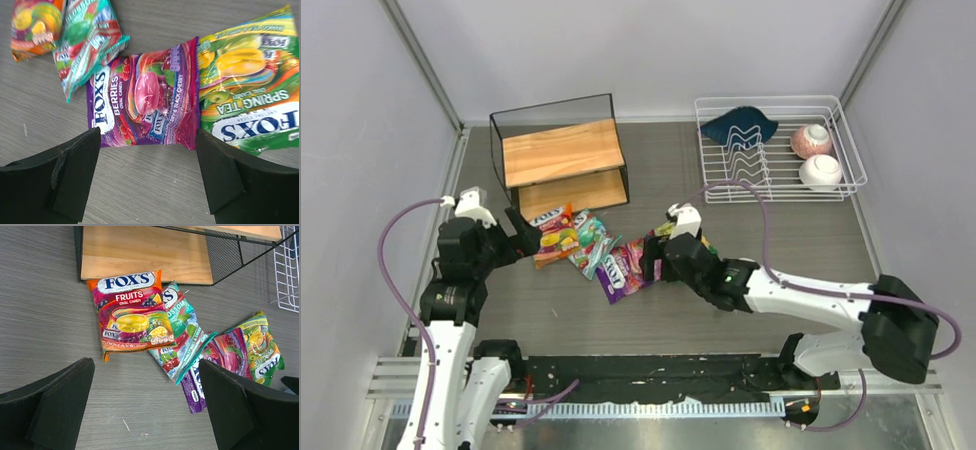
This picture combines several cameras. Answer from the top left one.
Comparing the purple-magenta bag at <145, 95> with the yellow-green bag at <247, 79>, the fingertips are nearer to the purple-magenta bag.
